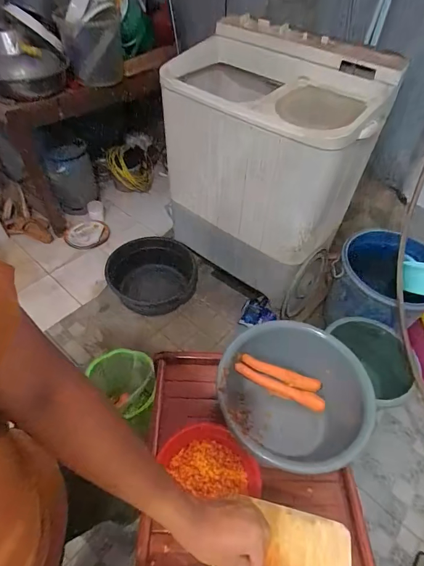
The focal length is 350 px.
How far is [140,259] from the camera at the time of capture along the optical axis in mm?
1815

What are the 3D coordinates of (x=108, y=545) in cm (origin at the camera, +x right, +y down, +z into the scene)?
(-33.2, 84.0, 111.3)

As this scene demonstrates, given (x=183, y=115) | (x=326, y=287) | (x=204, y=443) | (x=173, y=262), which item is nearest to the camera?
(x=204, y=443)

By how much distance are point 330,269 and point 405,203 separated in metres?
0.64

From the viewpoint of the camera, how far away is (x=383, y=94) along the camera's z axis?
1108 mm

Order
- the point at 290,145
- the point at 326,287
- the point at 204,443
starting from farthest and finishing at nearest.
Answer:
the point at 326,287
the point at 290,145
the point at 204,443

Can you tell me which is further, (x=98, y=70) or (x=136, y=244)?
(x=136, y=244)

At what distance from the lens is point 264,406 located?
0.81 m

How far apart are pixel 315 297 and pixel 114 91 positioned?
1.50 m

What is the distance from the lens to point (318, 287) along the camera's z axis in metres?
1.56

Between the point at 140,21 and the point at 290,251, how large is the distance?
1595mm

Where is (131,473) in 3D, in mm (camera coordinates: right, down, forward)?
(-88, 208, 380)

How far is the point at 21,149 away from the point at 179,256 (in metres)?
0.96

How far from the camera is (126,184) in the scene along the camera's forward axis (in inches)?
82.58

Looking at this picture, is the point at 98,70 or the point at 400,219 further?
the point at 400,219

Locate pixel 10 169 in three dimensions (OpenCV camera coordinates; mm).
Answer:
(-1038, -587, 1797)

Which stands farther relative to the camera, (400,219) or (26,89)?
(400,219)

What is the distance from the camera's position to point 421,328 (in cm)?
150.4

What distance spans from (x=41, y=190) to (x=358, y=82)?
1.57 metres

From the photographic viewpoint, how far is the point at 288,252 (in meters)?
1.32

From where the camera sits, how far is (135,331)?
160.0 centimetres

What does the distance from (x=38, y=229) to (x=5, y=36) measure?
2.899 ft

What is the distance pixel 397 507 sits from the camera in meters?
1.21
